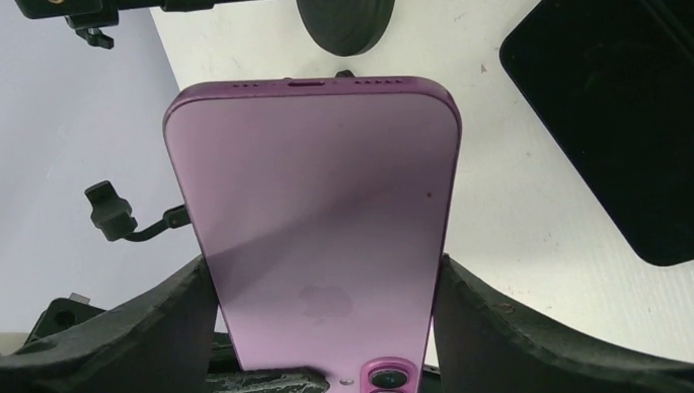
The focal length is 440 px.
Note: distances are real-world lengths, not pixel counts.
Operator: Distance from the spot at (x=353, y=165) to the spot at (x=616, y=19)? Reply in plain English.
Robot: Straight-line distance, the spot at (x=616, y=19) to the spot at (x=353, y=165): 17.2 centimetres.
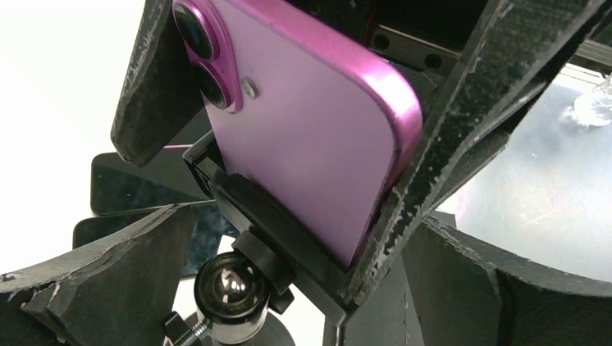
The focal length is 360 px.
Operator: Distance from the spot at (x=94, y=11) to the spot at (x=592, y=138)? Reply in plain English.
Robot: Straight-line distance, the spot at (x=592, y=138) to the spot at (x=94, y=11): 78.5 centimetres.
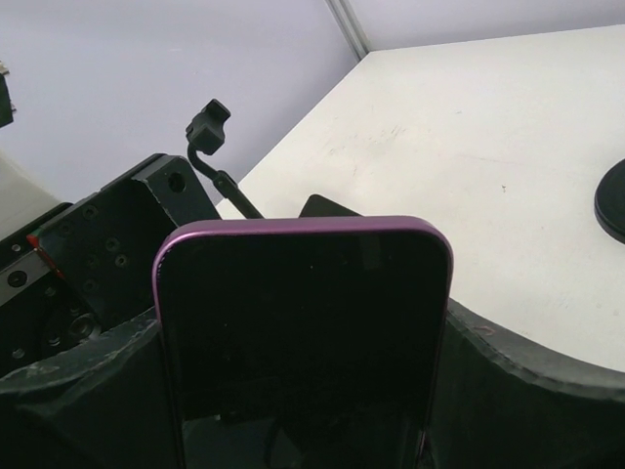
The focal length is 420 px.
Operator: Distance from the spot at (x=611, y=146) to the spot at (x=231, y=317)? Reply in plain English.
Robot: Straight-line distance, the spot at (x=231, y=317) to the spot at (x=611, y=146): 45.2 centimetres.
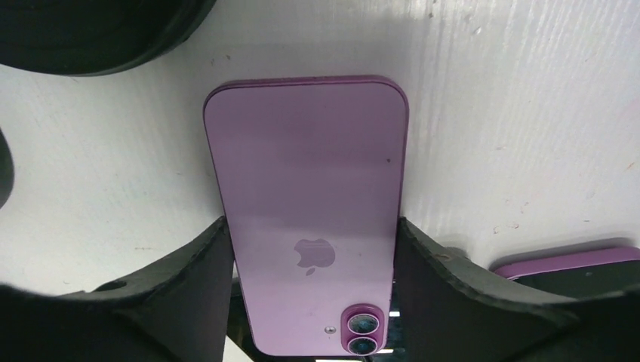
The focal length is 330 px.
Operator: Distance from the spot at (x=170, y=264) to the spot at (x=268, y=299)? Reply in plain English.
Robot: Straight-line distance, the spot at (x=268, y=299) to the spot at (x=170, y=264): 7.5 centimetres.
